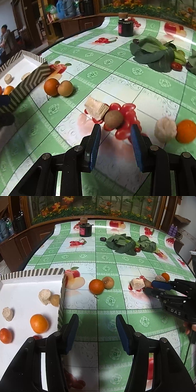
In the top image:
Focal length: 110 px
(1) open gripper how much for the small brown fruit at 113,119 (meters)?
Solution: About 0.022 meters.
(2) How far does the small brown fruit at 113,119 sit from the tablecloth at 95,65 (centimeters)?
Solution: Straight line: 14.7 centimeters.
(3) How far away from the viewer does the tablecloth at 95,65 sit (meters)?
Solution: Roughly 0.228 meters from the viewpoint.
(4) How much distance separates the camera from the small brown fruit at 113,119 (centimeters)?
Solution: It's 12.5 centimeters away.
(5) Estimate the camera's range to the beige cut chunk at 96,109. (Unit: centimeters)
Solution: Close to 13.0 centimeters.
